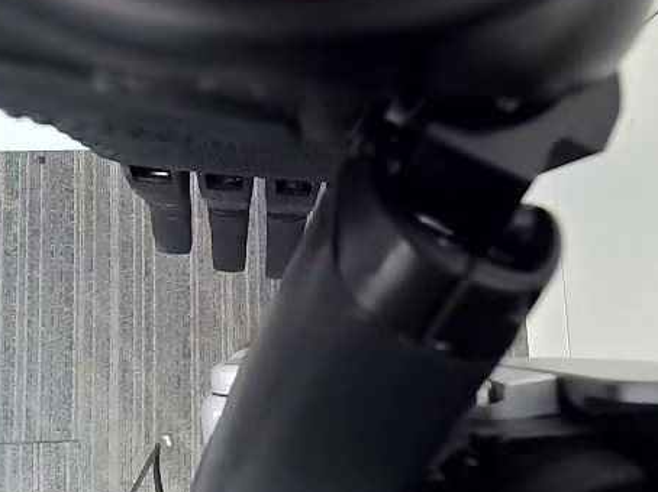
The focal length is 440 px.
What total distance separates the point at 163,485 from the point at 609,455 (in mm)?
655

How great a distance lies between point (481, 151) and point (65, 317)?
699 millimetres

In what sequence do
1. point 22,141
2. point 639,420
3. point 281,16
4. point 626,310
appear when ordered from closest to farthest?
point 281,16 → point 639,420 → point 626,310 → point 22,141

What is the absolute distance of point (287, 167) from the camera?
7.2cm

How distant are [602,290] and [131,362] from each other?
605 millimetres

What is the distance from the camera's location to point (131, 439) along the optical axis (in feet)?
1.95

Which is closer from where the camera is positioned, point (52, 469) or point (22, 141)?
point (52, 469)

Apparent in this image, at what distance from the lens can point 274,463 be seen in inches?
2.60

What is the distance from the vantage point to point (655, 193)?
1.353 ft

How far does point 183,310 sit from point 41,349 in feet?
0.69

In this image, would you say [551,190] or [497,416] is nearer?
[497,416]

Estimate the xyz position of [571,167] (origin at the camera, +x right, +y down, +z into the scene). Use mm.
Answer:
(284, -91, 542)

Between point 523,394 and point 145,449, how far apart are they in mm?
642

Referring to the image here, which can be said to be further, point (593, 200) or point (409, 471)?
point (593, 200)

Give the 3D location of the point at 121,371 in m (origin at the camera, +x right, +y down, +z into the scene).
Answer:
(-0.301, 0.181, 0.608)

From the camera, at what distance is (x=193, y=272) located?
0.64 metres

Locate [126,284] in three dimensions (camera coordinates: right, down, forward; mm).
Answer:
(-299, 57, 629)

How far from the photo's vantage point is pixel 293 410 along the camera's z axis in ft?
0.20

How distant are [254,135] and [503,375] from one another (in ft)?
0.24

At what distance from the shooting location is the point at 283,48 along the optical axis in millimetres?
49

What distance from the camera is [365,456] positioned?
0.06m

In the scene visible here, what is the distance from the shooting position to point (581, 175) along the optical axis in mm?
521

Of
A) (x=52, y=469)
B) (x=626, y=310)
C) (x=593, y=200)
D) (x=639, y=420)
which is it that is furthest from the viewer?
(x=52, y=469)
